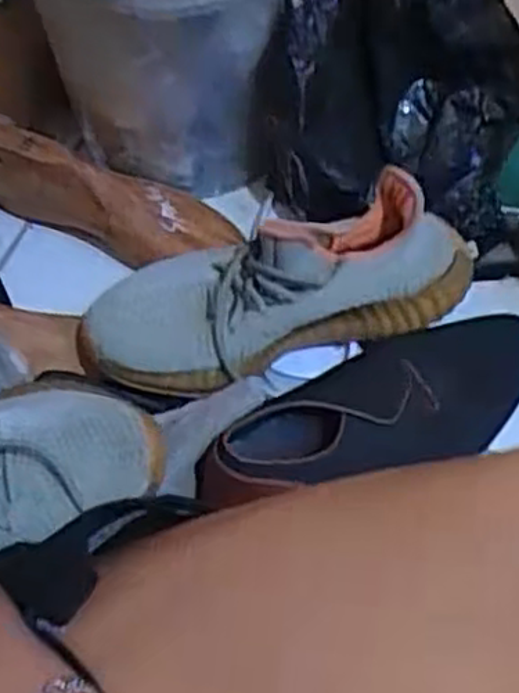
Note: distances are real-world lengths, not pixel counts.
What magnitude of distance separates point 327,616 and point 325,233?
42.0cm

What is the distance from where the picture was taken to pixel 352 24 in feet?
2.37

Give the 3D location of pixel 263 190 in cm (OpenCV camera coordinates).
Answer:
(0.4, -14.5, 85.6)

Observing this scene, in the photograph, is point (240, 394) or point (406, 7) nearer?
point (240, 394)

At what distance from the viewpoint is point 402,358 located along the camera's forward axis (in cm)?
69.5

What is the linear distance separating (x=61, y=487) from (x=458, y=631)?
36.1cm

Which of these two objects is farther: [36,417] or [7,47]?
[7,47]

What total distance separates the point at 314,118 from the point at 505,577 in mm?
537

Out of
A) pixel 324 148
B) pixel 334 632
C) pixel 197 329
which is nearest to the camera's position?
pixel 334 632

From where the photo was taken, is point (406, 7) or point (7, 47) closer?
point (406, 7)

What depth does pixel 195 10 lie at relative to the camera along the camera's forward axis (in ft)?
2.18

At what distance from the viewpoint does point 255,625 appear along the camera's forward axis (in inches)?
12.64

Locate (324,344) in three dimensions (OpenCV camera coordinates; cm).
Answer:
(5.2, -0.1, 72.2)

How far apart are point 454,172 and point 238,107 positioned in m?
0.20

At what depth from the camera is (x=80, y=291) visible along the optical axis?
84.1cm

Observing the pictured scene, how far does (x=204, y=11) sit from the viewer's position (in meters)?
0.67

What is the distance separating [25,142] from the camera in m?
0.78

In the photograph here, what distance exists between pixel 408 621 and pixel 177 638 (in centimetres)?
9.6

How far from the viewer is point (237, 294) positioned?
0.68m

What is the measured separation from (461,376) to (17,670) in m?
0.45

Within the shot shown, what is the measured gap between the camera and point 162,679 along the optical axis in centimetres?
32.9

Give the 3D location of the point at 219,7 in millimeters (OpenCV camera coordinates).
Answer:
(-28, -243, 669)

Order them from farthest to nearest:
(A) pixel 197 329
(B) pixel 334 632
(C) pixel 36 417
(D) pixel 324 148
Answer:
(D) pixel 324 148 > (A) pixel 197 329 > (C) pixel 36 417 > (B) pixel 334 632
